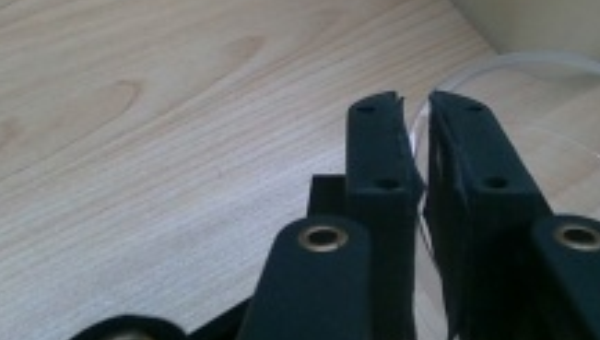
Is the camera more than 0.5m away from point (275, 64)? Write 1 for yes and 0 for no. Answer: 0
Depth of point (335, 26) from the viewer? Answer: 24.4cm.
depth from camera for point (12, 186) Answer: 19.6cm.
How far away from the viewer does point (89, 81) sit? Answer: 21.9cm.
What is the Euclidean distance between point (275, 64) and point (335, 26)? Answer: 3.4cm.
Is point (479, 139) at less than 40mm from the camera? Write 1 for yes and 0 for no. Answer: 0
